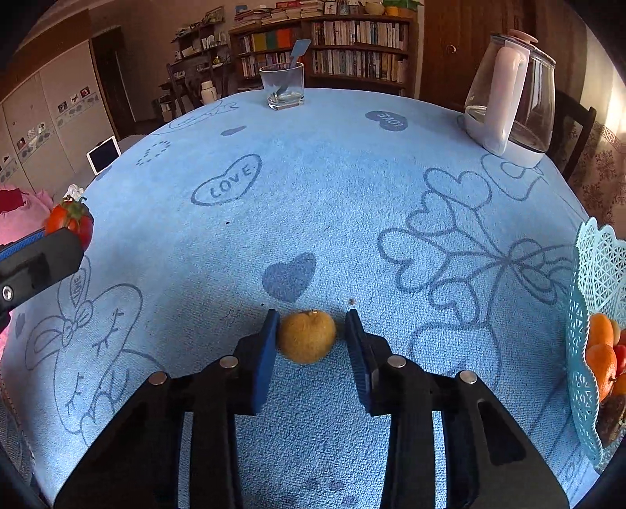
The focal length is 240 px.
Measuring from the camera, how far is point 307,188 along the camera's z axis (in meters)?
0.198

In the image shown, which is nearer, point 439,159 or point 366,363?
point 366,363

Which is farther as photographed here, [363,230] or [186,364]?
[363,230]

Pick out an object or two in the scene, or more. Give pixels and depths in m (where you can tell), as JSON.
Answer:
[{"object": "fruit basket", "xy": [595, 274]}, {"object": "small round tan fruit", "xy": [307, 336], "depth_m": 0.104}, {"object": "pale-blue lattice plastic basket", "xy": [587, 298]}]

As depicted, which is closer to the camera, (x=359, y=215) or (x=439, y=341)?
(x=439, y=341)

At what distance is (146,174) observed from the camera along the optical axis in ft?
0.797

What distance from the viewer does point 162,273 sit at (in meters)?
0.154

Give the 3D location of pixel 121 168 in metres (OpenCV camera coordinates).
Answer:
(-0.289, -0.135, 0.266)

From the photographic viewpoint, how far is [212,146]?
0.874 ft

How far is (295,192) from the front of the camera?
7.70 inches

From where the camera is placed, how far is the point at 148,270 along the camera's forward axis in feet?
0.511

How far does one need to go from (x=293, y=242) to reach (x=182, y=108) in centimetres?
219.0

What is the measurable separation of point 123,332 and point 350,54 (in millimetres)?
1983

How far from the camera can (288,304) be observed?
13.5cm

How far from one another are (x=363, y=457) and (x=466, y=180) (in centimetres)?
24.1

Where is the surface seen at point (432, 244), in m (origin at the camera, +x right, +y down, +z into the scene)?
(0.085, -0.008, 0.152)

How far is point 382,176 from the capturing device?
20.1cm

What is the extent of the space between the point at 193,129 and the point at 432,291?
0.390 metres
